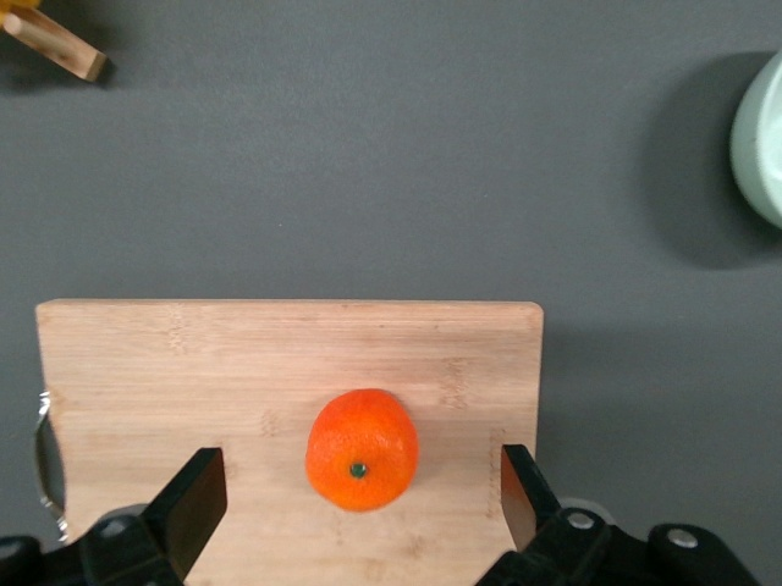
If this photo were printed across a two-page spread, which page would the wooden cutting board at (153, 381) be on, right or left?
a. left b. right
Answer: a.
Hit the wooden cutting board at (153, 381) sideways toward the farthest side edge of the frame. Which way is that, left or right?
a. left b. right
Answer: b.
